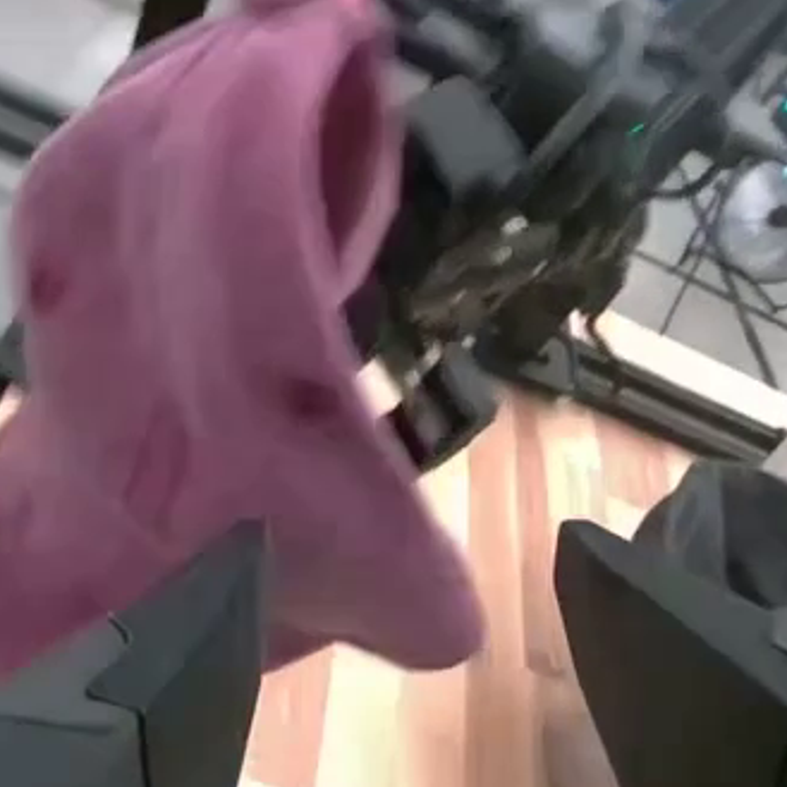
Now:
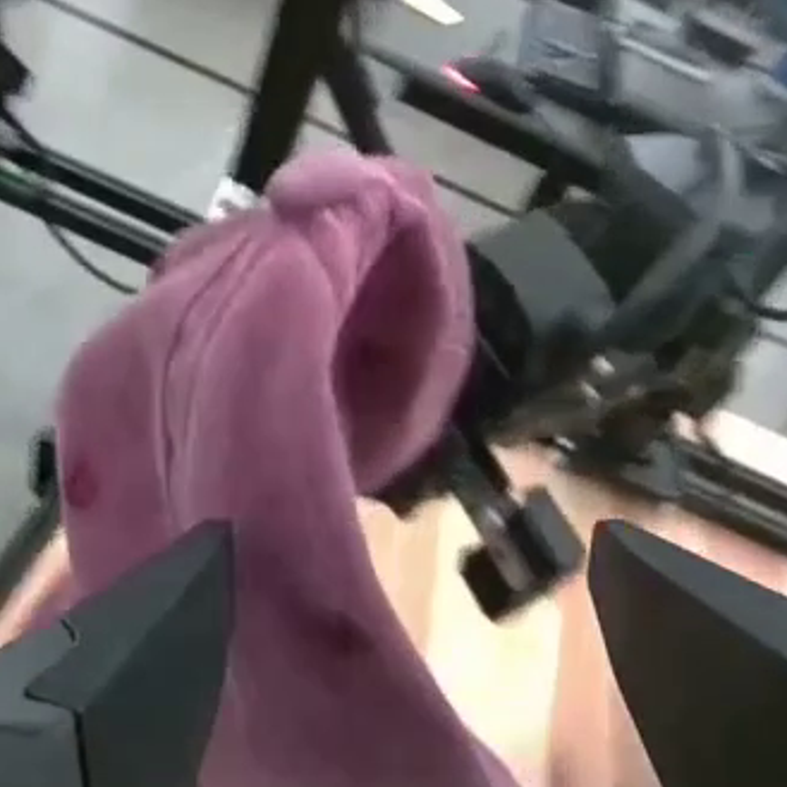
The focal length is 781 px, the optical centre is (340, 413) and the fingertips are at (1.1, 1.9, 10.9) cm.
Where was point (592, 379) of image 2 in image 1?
[503, 240]
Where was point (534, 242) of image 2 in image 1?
[452, 102]
